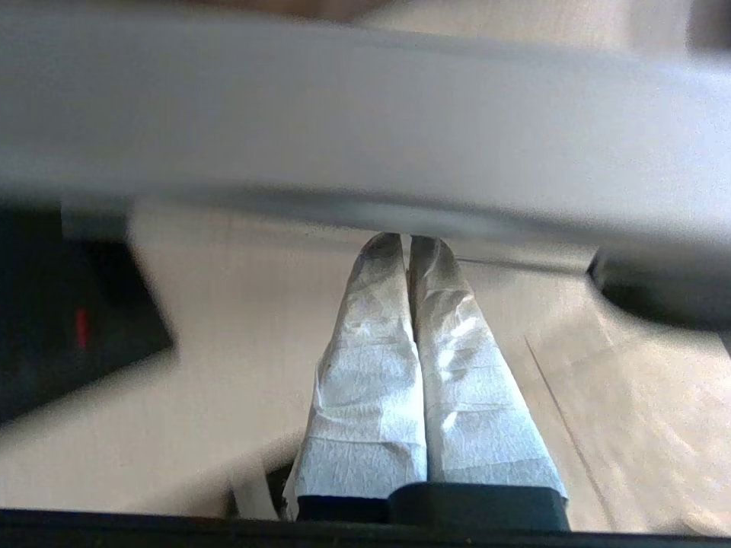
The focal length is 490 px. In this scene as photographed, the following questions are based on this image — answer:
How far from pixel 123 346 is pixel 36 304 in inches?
2.68

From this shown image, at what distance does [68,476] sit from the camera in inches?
14.02

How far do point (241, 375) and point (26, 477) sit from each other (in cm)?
17.8

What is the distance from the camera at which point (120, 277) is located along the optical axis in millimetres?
351

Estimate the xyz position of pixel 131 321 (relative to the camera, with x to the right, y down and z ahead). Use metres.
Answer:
(-0.171, 0.035, 0.353)

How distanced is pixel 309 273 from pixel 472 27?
21.2 cm

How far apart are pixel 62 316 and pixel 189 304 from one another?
0.294ft

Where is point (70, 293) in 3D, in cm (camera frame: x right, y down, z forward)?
(-21.2, 1.4, 34.6)

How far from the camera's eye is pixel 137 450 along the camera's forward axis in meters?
0.358

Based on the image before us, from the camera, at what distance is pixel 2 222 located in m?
0.339

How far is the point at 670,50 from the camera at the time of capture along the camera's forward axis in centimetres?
35.3

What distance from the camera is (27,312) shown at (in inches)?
13.60

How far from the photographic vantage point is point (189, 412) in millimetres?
361

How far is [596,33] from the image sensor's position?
0.351 metres

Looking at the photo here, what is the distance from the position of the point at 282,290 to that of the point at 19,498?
0.824 feet

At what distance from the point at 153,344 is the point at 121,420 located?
2.45 inches

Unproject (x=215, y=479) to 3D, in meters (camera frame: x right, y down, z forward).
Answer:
(-0.113, 0.154, 0.363)

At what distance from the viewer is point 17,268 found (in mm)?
343
